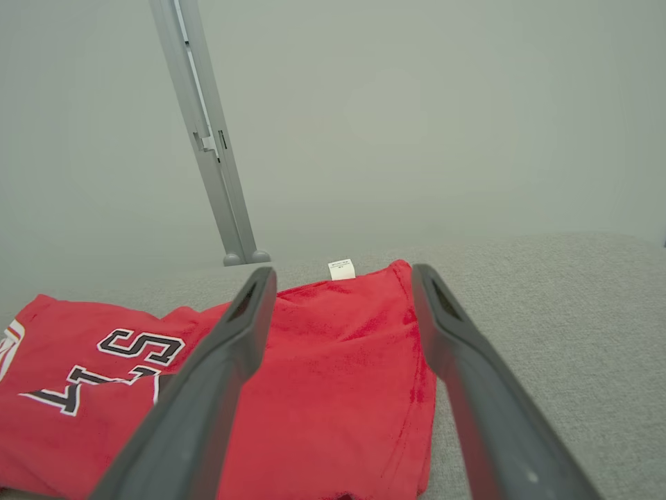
### Which sits in front relative to the camera, the surface at (46, 181) or the surface at (590, 353)?
the surface at (590, 353)

### I want to know how far the surface at (329, 85) is from the camera.
24.0 in

### Need depth of the surface at (423, 473) from the camera.
7.4 in

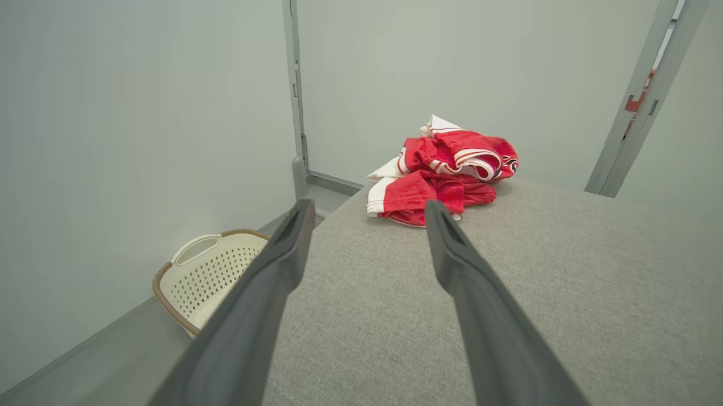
### Which sits in front relative to the camera, the surface at (588, 237) or the surface at (334, 129)?
the surface at (588, 237)

### I want to know how far the surface at (522, 291) is from the camera.
10.4 in

### Need depth of the surface at (410, 31) from the camera.
30.2 in

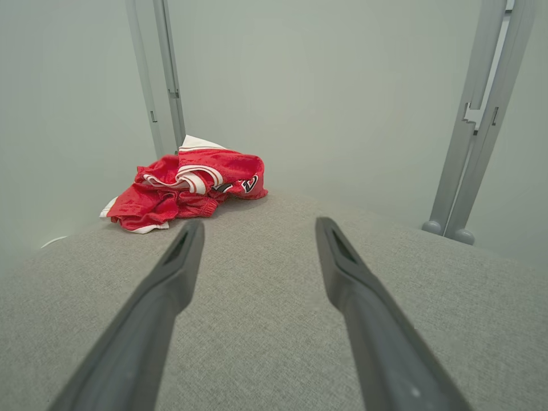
### Which sits in front relative to the camera, the surface at (17, 39) or the surface at (121, 68)?
the surface at (17, 39)

### I want to know how far the surface at (494, 373) is from the camera.
8.5 in

### Need depth of the surface at (130, 283) from the camera.
12.1 in

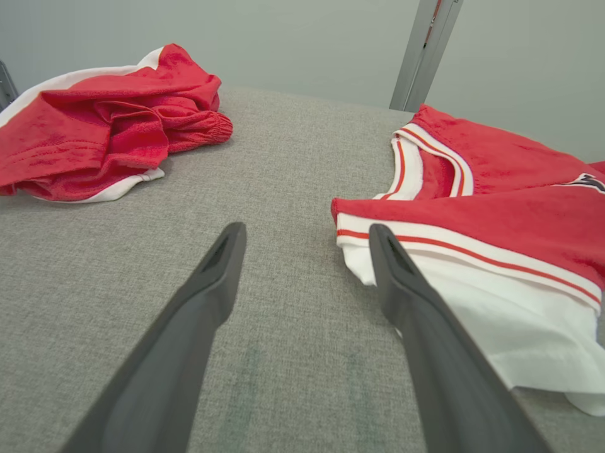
### Which sits in front relative to the camera, the surface at (346, 133) or the surface at (162, 38)?
the surface at (346, 133)

### I want to know how far the surface at (168, 384) is from the camera.
2.4 in

### Need depth of the surface at (270, 390) from the camera.
5.4 in

